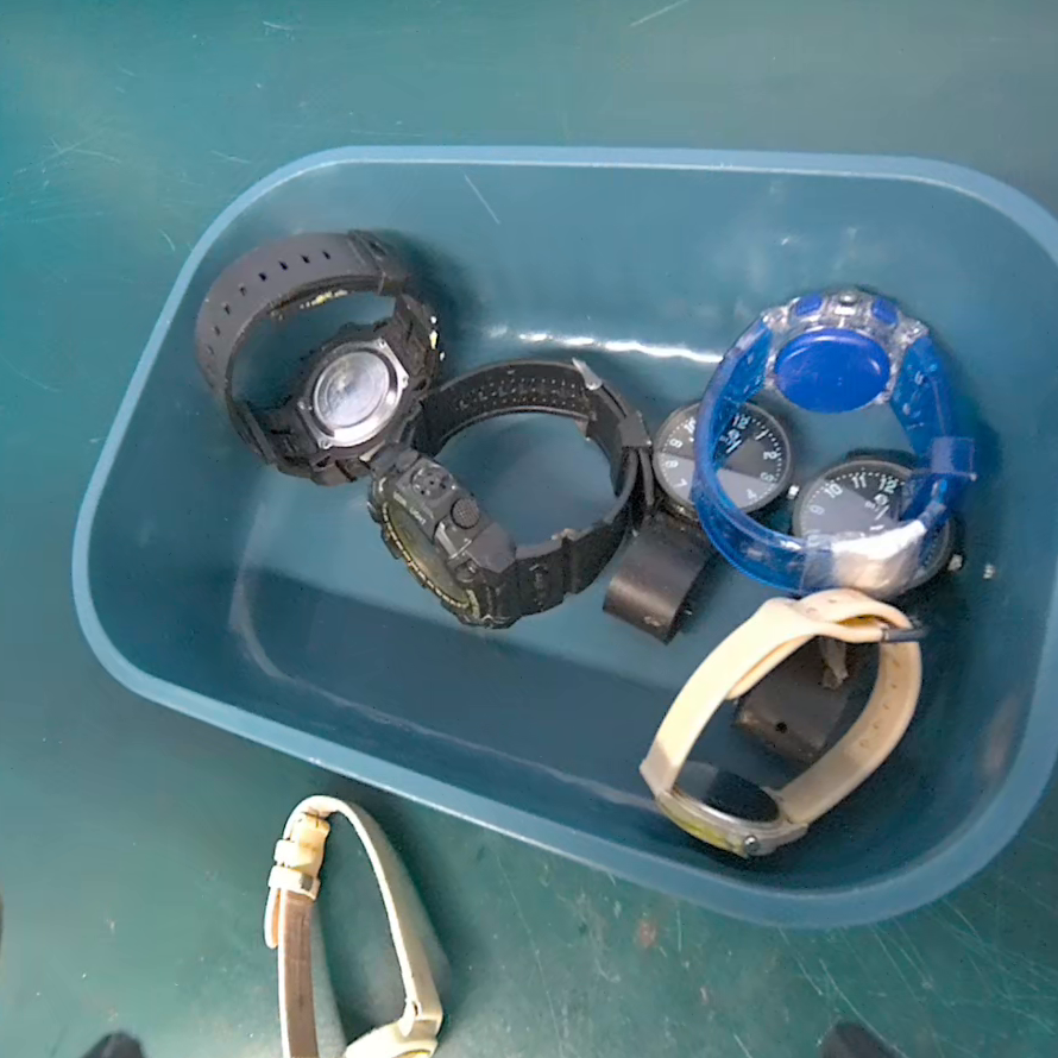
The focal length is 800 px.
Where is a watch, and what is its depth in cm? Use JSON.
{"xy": [497, 579], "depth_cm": 21.4}
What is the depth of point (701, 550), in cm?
22.3
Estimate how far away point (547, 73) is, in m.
0.319
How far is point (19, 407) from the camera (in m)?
0.357
